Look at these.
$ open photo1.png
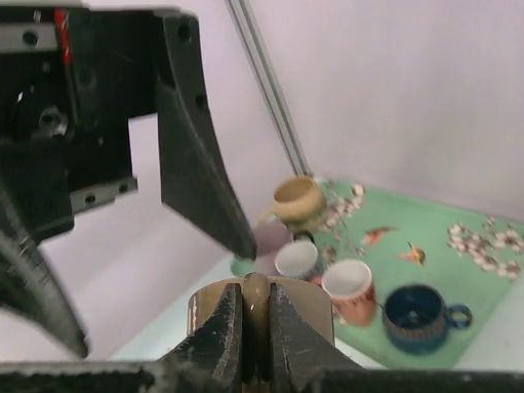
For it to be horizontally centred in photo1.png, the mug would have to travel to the left.
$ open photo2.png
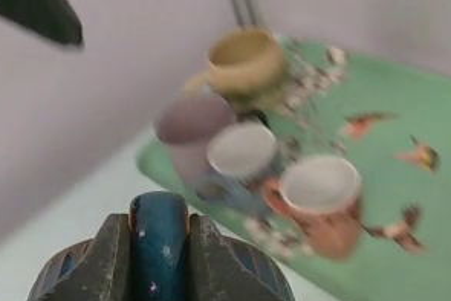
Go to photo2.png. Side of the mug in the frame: right.
